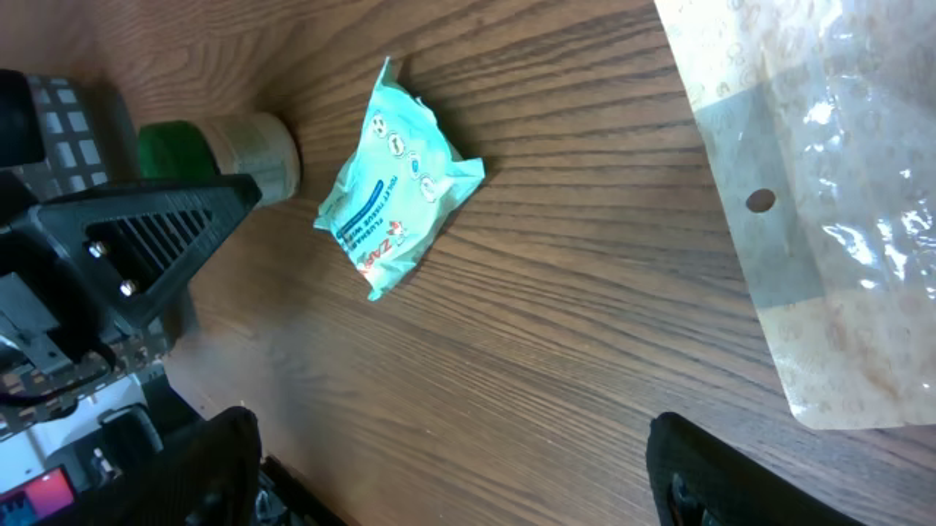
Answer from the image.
Input: Check: the wipes packet at (407,180) lies to the left of the end effector? Write 1 for yes and 0 for no.
Output: 1
Input: Would lining up on the green-lidded jar at (193,151) mean heading right? Write 1 for yes and 0 for no.
Output: 0
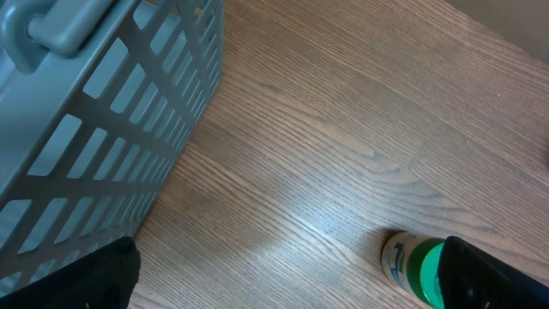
Input: Check: the grey slatted basket at (101,107) lies to the left of the end effector? Write 1 for yes and 0 for no.
Output: 1
Input: Would lining up on the green-lidded jar at (410,256) mean heading right? Write 1 for yes and 0 for no.
Output: 1
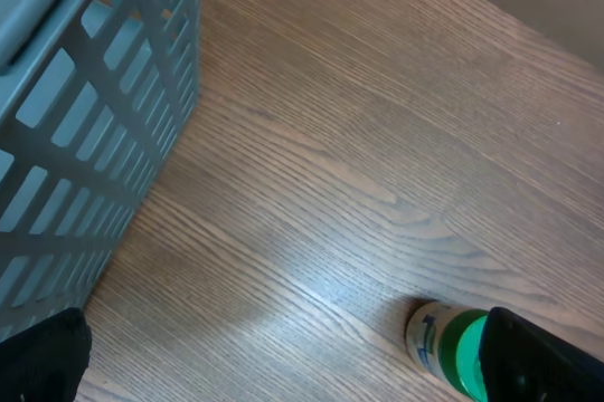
Input: Check: the grey slatted basket at (40,141) lies to the left of the end effector? Write 1 for yes and 0 for no.
Output: 1
Input: Would lining up on the green-lidded jar at (443,331) mean heading right? Write 1 for yes and 0 for no.
Output: 1
